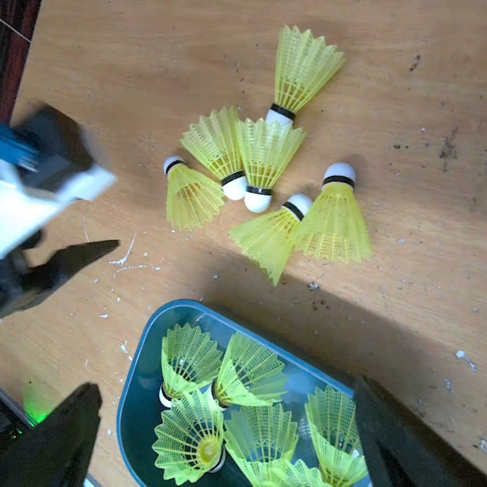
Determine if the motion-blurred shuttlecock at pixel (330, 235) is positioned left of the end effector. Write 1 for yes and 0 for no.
0
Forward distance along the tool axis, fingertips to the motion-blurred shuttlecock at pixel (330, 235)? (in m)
0.164 metres
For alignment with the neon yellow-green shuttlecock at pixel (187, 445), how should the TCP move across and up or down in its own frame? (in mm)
29 millimetres to the left, then 183 millimetres down
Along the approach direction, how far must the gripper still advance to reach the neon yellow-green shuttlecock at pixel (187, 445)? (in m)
0.085 metres
